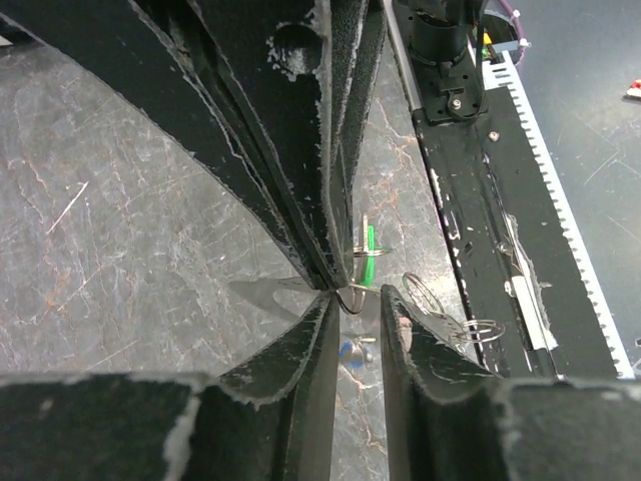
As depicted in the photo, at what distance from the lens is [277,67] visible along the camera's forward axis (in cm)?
7.0

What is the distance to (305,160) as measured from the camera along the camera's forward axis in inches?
3.43

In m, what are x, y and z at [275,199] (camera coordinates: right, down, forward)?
(-0.010, -0.009, 0.099)

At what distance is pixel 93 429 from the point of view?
33mm

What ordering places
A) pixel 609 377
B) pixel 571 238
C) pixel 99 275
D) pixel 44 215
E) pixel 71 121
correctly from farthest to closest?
pixel 71 121
pixel 44 215
pixel 99 275
pixel 571 238
pixel 609 377

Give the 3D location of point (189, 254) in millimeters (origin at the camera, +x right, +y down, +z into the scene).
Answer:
(-132, 14, 458)

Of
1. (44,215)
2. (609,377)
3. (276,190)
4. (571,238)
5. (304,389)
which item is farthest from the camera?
(44,215)

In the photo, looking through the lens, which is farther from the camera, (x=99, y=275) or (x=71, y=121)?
(x=71, y=121)

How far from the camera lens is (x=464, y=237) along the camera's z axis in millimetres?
422

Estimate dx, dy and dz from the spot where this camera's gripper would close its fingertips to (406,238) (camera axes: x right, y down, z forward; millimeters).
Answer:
(73, -21, 282)

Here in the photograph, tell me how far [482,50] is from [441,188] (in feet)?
0.563

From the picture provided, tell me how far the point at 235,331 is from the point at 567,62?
1.546ft

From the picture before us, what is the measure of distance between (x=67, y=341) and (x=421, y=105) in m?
0.439

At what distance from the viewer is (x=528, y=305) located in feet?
1.280

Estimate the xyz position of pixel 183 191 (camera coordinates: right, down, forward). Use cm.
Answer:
(-14.6, -5.2, 48.4)

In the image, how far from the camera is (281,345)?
0.098 metres

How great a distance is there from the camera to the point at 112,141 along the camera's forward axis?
20.45 inches

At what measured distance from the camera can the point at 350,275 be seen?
12.8cm

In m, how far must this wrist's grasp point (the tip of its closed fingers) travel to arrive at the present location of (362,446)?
0.276

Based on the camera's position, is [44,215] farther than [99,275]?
Yes

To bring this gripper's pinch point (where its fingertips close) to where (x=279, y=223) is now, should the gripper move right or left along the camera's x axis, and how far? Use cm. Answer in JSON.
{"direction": "left", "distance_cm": 2.3}

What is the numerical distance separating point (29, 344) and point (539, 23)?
0.658m

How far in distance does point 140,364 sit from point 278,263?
16.0cm

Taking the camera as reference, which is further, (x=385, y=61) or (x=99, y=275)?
(x=385, y=61)

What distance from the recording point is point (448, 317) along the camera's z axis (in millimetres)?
398

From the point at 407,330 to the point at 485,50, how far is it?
49.4cm

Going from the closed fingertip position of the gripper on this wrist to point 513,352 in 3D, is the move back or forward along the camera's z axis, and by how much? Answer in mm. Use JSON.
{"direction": "forward", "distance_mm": 230}
